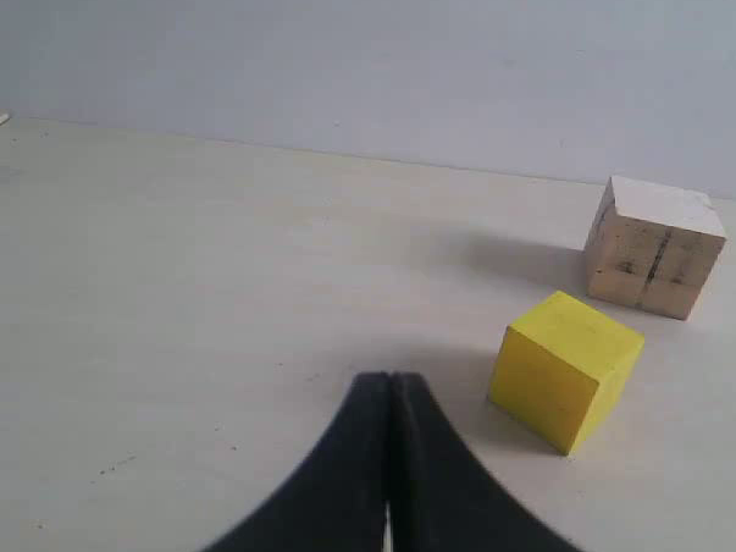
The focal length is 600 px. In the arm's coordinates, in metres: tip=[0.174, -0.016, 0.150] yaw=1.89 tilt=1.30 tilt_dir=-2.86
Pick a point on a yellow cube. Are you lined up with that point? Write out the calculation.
Yellow cube: at (564, 370)
Going straight down, the gripper lands: below the image
Error right in the image ≈ 0.113 m
Error up in the image ≈ 0.152 m
Image right, in the arm's axes = (cos(yaw), sin(yaw)) = (cos(1.89), sin(1.89)) = (-0.314, 0.949)
Image up, in the arm's axes = (-sin(yaw), cos(yaw)) = (-0.949, -0.314)
Move = error right · image right + error up · image up = 0.113 · (-0.314, 0.949) + 0.152 · (-0.949, -0.314) = (-0.180, 0.060) m
Target = tip + move = (0.174, -0.016) + (-0.180, 0.060) = (-0.006, 0.044) m
Distance to move = √((-0.180)² + 0.060²) = 0.190 m
Lined up (within 0.02 m)? 0.190 ≥ 0.02, so no
